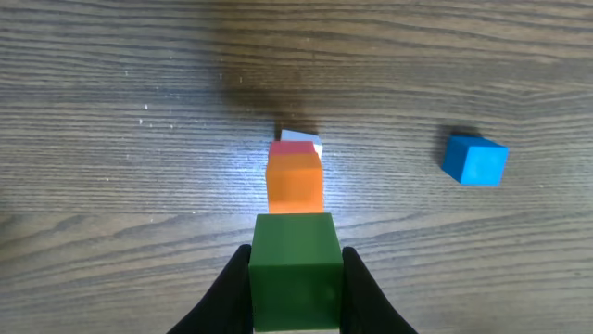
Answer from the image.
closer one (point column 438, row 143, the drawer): Not in the image
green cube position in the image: column 292, row 269
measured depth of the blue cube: 7.5 in
